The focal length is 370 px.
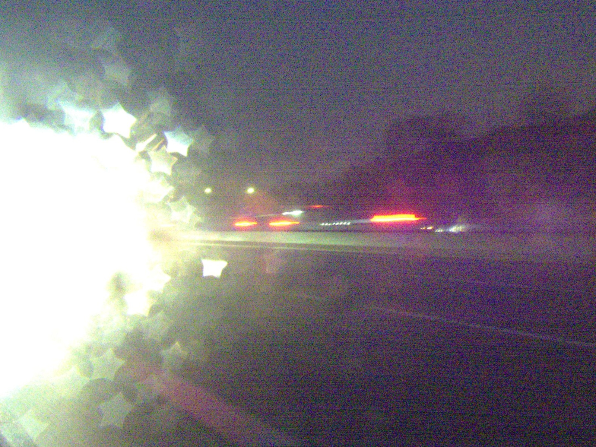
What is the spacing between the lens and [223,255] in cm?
1753

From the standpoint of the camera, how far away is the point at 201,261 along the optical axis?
1500 centimetres

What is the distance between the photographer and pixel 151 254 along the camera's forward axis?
1920cm

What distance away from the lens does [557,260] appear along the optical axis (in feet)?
39.1

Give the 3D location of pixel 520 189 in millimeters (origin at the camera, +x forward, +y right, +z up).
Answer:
(39549, 23262, 3421)

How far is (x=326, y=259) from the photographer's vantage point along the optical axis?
593 inches

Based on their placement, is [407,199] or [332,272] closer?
[332,272]

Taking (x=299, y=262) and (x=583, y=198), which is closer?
(x=299, y=262)

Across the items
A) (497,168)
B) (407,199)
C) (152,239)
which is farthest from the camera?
(407,199)

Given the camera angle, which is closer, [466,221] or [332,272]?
[332,272]

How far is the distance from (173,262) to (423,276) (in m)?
9.64

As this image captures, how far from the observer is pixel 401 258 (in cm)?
1523

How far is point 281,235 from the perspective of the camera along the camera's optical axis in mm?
20660

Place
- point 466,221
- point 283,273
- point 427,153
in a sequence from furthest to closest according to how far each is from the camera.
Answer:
point 427,153, point 466,221, point 283,273

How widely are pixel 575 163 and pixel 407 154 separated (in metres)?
40.8

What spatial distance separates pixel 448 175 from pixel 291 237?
37.6 m

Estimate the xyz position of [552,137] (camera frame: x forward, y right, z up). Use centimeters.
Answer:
(4274, 2876, 948)

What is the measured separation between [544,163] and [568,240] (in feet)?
109

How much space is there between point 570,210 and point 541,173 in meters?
6.39

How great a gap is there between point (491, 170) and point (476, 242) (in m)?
34.8

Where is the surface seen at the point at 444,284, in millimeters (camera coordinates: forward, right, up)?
(8367, 3252, -1323)

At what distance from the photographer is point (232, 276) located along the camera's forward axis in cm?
1040

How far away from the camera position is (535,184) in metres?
40.5
